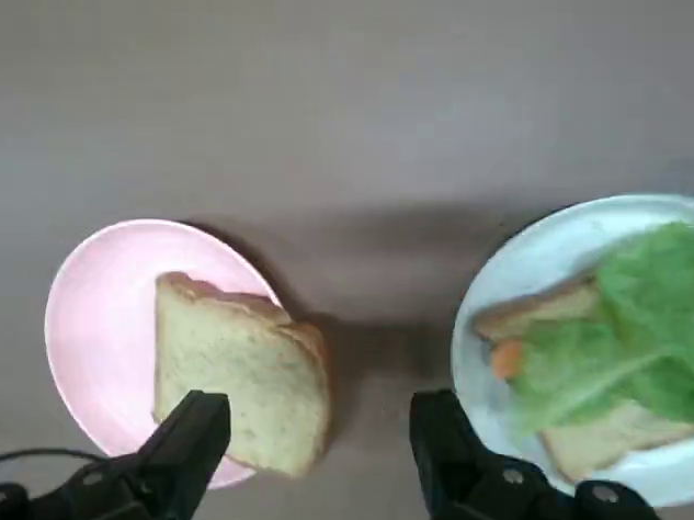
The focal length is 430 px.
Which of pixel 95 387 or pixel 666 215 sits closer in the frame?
pixel 666 215

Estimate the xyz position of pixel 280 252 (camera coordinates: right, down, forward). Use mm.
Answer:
(-46, -5, 292)

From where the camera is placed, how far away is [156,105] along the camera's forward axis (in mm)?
292

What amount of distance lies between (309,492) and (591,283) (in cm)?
25.0

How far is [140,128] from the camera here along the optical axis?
11.73 inches

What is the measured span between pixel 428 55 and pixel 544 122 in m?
0.078

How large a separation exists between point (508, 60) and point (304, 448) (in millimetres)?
255

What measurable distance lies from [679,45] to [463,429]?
9.45 inches

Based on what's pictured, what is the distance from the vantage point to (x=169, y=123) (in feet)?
0.959

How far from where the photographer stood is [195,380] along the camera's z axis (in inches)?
11.19

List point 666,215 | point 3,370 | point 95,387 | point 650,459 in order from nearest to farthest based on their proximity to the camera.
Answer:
point 666,215 → point 650,459 → point 95,387 → point 3,370

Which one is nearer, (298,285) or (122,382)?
(298,285)

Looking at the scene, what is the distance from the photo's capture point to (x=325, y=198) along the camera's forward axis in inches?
10.94

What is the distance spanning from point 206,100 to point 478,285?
0.212 metres

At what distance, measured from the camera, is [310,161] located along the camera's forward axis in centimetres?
27.6

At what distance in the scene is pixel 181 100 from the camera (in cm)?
28.8

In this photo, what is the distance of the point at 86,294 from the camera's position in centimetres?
31.4

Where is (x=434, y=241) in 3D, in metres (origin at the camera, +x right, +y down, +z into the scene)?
(0.055, -0.011, 0.267)

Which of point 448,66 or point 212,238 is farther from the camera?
point 212,238

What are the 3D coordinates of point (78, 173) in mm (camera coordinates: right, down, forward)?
(-200, -64, 316)

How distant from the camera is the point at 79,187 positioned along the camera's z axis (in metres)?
0.318

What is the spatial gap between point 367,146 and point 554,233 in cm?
12.2

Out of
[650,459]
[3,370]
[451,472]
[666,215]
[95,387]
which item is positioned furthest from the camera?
[3,370]
